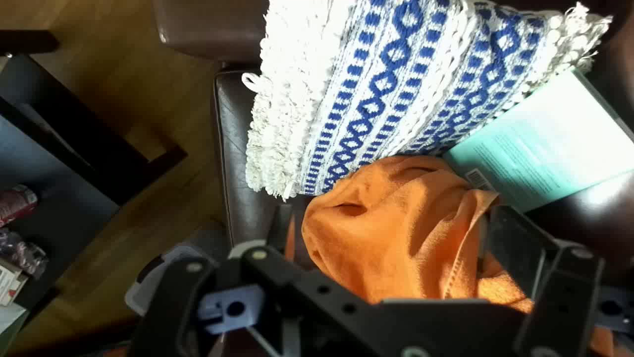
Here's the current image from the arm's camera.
How far apart are the point at (190, 171) and the point at (468, 64) in real space, point to point?
A) 2267 mm
B) 1140 mm
B
How far apart are the point at (172, 204) and the point at (306, 218) in real space, point to point?
A) 6254 mm
B) 841 mm
C) 3205 mm
D) 1642 mm
B
How far apart are the point at (35, 198) and the point at (34, 209) in real space, point to point?
A) 37 mm
B) 65 mm
A
Depth of the point at (468, 64) from the viewer?
A) 2914 mm
B) 484 mm
C) 880 mm
D) 1602 mm
B
Say whether the point at (172, 204) is located less than 2000 mm from the camera that shot this.
A) No
B) Yes
B
From this vantage point, how far off is the point at (216, 96)?
A) 1697 mm
B) 802 mm
C) 7602 mm
D) 3592 mm
B
quick q: the point at (34, 209) farther from cam than the point at (190, 171)?
A) Yes
B) No
B
